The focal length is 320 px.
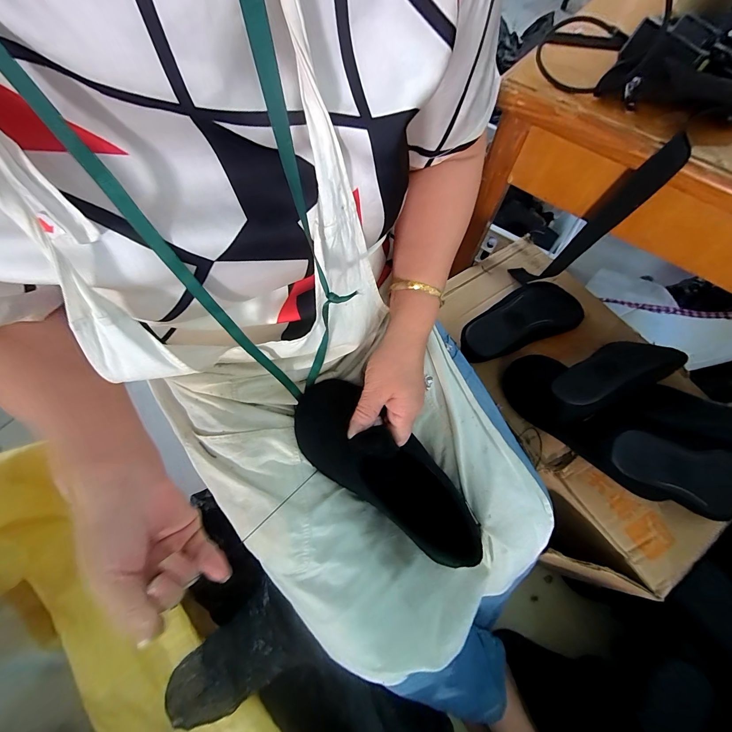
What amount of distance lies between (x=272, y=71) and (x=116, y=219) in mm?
108

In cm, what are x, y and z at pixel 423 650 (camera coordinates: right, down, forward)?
(5.8, 28.9, 32.9)

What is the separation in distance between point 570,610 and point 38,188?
3.085 ft

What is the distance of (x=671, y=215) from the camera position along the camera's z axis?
1.262 ft

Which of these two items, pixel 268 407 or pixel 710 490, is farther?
pixel 710 490

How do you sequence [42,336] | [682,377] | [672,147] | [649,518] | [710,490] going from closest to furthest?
[42,336] < [672,147] < [710,490] < [649,518] < [682,377]

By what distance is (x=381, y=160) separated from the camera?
0.195m

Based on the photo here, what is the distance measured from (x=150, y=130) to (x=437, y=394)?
0.338 meters

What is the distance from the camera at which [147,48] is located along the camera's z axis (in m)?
0.124

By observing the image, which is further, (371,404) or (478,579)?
(478,579)

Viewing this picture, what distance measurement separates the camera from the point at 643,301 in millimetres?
846

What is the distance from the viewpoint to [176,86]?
5.33 inches

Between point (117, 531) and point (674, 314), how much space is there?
3.617 ft

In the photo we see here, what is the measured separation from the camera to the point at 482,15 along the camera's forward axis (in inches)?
8.08

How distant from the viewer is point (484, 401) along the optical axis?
1.327 ft

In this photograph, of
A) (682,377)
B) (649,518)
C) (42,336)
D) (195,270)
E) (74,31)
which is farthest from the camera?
(682,377)

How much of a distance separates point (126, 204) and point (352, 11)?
5.50 inches

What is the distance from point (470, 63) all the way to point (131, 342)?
29.1cm

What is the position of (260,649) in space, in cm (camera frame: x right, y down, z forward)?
(-13.4, 35.9, 41.2)

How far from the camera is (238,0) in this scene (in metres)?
0.124

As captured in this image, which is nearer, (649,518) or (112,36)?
(112,36)

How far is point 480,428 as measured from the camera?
0.385 meters

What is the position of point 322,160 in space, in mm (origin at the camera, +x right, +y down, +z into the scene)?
(-23, -112, 177)
